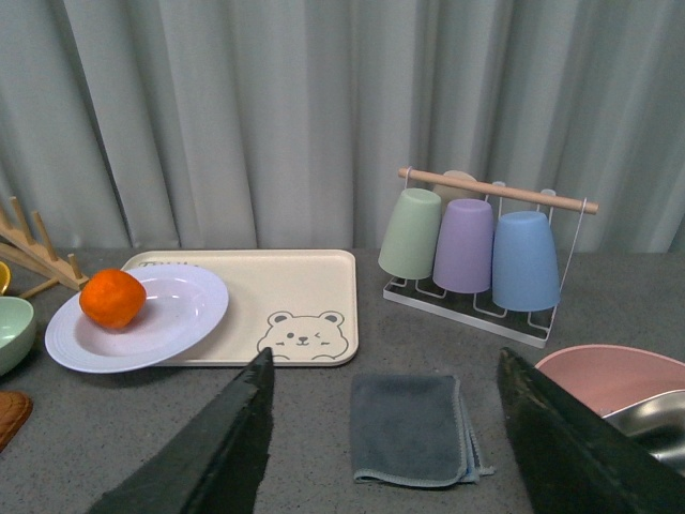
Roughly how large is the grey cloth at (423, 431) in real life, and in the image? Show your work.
Real size ≈ 12.1 cm
Edges: (351, 431), (472, 431)
Size in the image = 472 − 351 = 121 px
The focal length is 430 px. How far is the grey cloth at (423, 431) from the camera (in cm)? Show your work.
Depth = focal length × real size / size in the image = 430 × 12.1 / 121 = 43.0 cm
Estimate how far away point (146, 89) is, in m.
0.654
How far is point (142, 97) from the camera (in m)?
0.652
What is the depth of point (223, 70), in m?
0.623
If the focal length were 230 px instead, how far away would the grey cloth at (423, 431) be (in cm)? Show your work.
Depth = focal length × real size / size in the image = 230 × 12.1 / 121 = 23.0 cm
